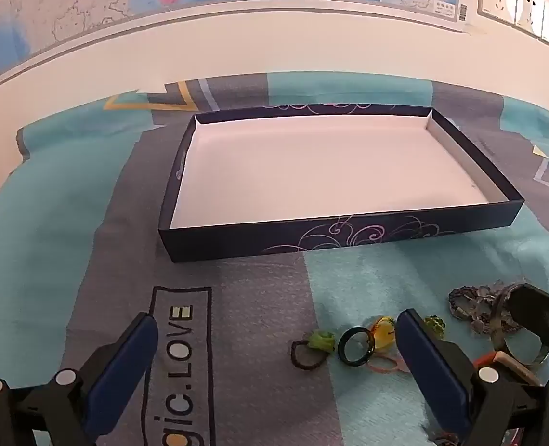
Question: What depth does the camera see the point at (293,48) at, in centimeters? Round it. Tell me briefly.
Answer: 36 centimeters.

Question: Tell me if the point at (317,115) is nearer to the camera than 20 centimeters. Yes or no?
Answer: no

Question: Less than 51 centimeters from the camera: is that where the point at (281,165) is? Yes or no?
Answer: yes

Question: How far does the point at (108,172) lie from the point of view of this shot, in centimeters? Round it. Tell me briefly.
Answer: The depth is 29 centimeters.

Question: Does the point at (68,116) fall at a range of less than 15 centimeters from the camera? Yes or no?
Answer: no

